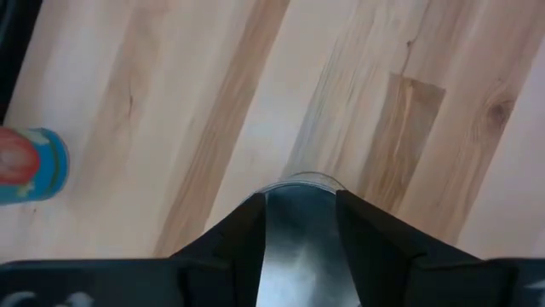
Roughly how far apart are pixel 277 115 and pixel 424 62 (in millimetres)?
110

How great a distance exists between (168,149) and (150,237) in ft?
0.242

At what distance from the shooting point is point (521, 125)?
0.180 metres

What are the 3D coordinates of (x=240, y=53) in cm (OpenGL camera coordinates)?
(-2.7, 8.0, -21.4)

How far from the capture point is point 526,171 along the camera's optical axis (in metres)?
0.179

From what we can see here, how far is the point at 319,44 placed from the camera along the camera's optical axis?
20.4 centimetres

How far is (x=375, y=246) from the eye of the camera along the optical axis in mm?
74

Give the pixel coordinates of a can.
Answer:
[298, 234]

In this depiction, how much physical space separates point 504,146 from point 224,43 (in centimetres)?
21.3

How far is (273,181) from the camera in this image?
0.683 feet

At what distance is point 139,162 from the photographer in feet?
0.749

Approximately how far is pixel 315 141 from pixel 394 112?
0.059m

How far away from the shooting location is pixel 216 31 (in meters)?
0.218

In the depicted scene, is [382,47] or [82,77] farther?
[82,77]

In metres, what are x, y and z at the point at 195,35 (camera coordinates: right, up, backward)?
(-0.064, 0.097, -0.221)

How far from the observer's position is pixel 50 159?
0.227 m

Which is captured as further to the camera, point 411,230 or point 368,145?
point 368,145

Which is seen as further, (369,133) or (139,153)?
(139,153)
